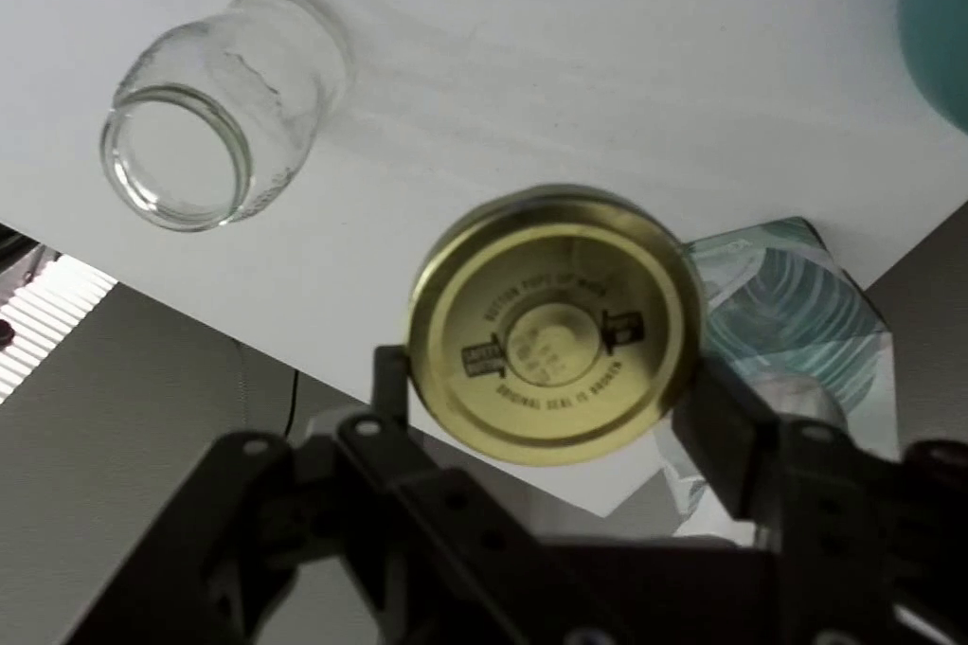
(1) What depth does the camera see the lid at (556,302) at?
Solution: Maybe 15 cm.
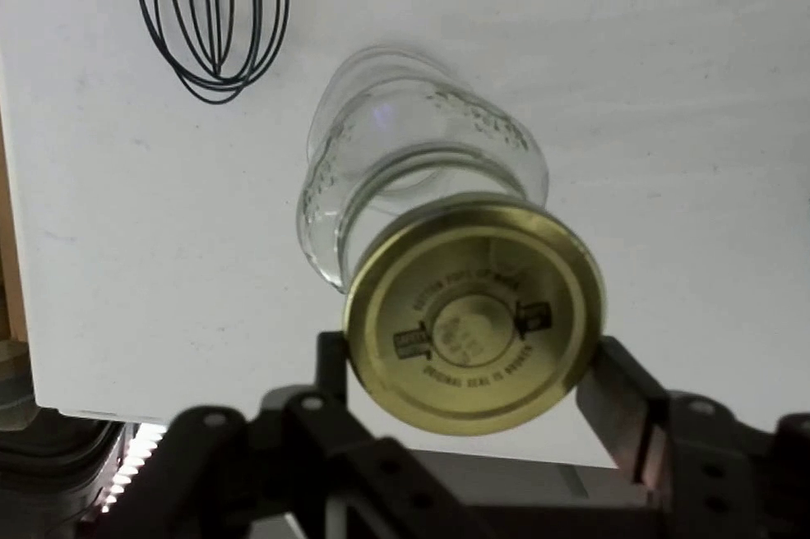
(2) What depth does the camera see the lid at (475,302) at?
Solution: Maybe 15 cm.
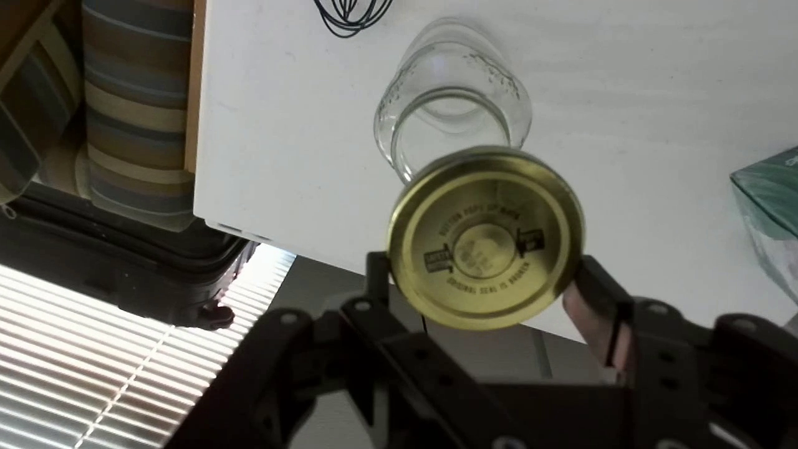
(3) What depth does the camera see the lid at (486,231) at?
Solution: Maybe 15 cm.
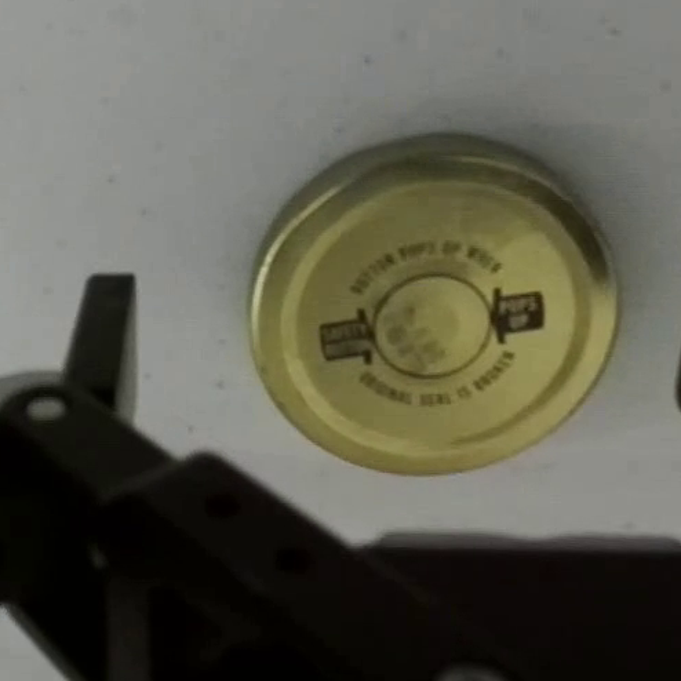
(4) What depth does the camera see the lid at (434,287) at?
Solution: Maybe 18 cm.
